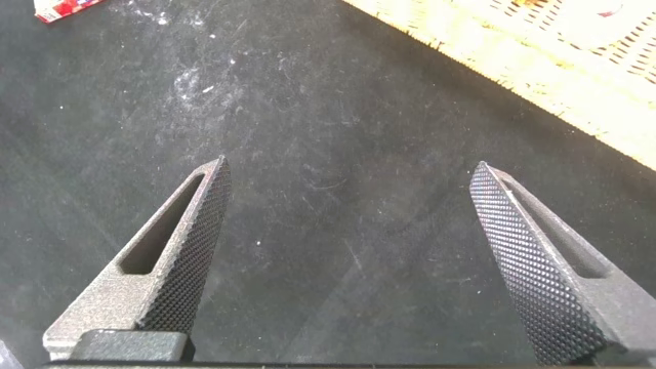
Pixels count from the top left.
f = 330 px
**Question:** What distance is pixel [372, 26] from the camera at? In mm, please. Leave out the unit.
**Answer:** 301

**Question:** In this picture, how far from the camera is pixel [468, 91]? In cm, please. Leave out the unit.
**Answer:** 27.4

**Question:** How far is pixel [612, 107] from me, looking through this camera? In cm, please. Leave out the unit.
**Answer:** 21.2

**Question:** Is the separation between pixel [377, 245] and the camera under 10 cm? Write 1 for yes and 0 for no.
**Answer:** 0

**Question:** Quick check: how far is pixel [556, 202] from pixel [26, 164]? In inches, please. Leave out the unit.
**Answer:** 19.9

